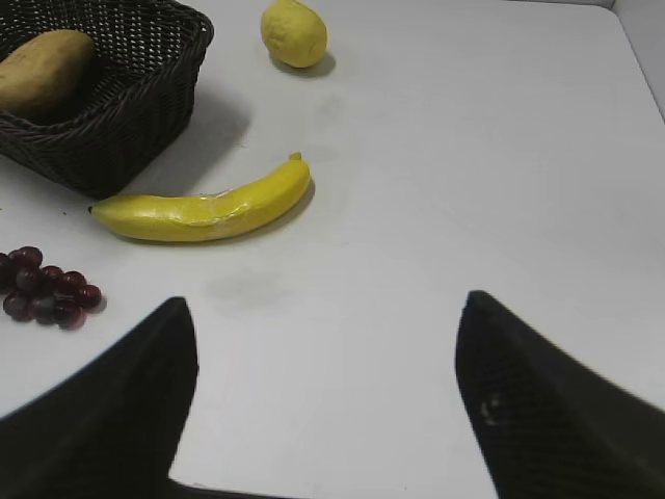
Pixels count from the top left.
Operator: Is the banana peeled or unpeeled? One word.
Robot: Unpeeled
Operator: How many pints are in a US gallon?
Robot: Eight pints
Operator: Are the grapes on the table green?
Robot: No, the grapes are dark red.
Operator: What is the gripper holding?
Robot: The gripper isn't holding anything.
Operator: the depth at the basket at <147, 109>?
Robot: 38 cm.
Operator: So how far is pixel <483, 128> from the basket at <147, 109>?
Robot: 28 cm.
